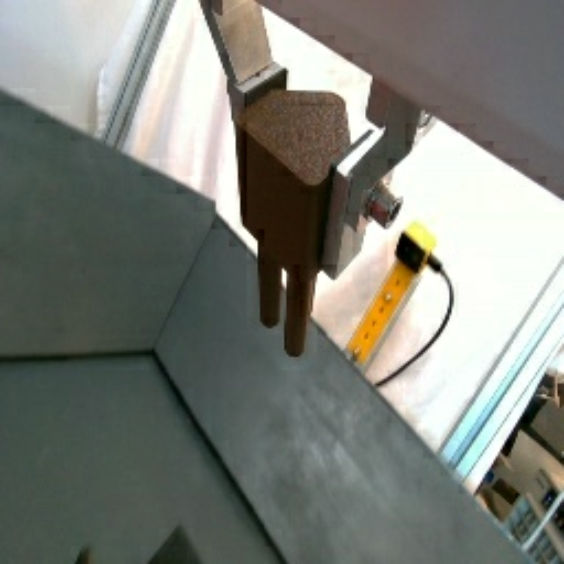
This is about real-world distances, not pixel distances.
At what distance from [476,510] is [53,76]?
1018 mm

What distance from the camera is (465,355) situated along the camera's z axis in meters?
0.512

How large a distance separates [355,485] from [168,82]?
80.5cm

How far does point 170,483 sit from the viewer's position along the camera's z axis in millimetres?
365

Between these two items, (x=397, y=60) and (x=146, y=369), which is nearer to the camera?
(x=397, y=60)

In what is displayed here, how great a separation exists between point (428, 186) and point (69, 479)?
0.574 meters

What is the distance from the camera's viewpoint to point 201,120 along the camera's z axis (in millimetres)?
805

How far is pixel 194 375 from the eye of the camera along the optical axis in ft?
1.559

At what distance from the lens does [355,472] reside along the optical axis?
420mm

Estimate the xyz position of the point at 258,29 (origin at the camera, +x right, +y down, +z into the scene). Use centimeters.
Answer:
(-0.6, -7.0, 12.5)

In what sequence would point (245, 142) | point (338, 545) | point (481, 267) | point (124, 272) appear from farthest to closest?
point (481, 267)
point (124, 272)
point (338, 545)
point (245, 142)

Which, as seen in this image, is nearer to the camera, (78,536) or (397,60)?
(397,60)

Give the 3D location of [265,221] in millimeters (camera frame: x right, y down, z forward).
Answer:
(-4, -18, 131)

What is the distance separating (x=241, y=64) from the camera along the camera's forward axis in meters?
0.125

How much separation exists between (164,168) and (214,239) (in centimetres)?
32.9

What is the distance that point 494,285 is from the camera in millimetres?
508

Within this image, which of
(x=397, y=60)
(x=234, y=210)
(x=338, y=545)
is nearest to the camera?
(x=397, y=60)

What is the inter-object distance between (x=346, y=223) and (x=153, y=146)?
854 millimetres

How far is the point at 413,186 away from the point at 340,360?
0.265m

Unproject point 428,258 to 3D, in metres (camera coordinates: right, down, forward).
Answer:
(0.219, -0.028, 0.492)

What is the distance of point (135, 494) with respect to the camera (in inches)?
12.98

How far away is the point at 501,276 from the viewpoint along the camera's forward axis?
0.507 metres

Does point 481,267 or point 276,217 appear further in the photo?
point 481,267
